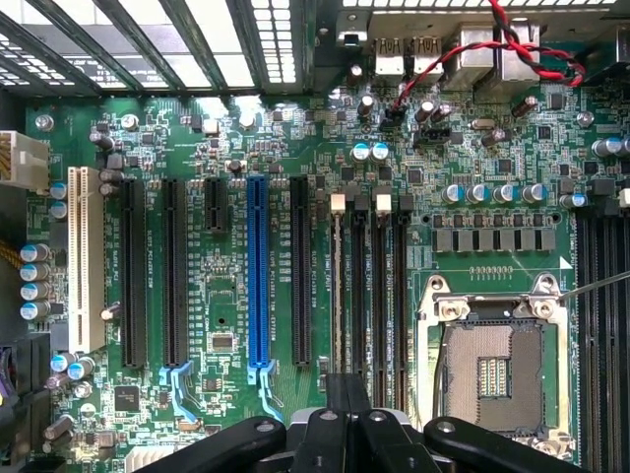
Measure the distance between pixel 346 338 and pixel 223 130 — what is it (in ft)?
0.394

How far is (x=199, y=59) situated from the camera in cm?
15.7

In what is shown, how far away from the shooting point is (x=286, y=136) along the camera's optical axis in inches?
7.64

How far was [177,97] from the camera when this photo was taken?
193mm

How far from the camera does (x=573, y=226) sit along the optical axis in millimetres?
195

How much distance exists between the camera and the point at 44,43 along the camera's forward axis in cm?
14.5

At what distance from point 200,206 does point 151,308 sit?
0.184ft

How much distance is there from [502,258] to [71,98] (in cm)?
23.0

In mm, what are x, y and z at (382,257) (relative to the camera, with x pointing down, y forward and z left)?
(8, 192, -34)

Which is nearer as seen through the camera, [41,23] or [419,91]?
[41,23]

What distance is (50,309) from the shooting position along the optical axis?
189mm

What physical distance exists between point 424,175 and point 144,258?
5.72 inches

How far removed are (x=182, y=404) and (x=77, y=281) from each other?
0.255ft

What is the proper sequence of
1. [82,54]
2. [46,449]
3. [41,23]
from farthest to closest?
[46,449] → [82,54] → [41,23]

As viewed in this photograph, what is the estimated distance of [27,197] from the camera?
19.0 centimetres

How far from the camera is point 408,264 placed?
19.4cm

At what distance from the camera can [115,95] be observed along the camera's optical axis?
19.1cm

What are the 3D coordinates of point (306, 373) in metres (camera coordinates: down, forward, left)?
(0.066, 0.192, 0.004)

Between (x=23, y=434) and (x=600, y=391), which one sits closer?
(x=23, y=434)

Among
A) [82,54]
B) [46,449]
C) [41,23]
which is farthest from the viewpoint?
[46,449]

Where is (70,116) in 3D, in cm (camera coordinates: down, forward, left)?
(-6.2, 19.1, 12.2)

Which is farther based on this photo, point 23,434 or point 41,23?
point 23,434

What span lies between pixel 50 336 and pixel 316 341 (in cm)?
13.1
